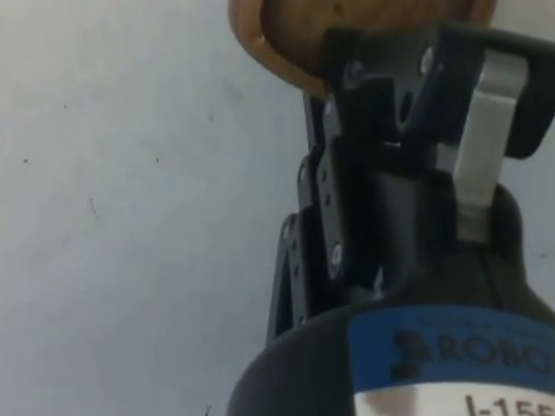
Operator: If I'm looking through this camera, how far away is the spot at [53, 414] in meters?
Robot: 0.505 m.
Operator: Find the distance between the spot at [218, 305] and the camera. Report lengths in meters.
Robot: 0.408 m.
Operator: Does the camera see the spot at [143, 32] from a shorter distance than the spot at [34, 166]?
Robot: Yes.
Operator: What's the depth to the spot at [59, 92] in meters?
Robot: 0.320 m.
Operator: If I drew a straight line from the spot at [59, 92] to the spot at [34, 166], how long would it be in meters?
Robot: 0.046 m.
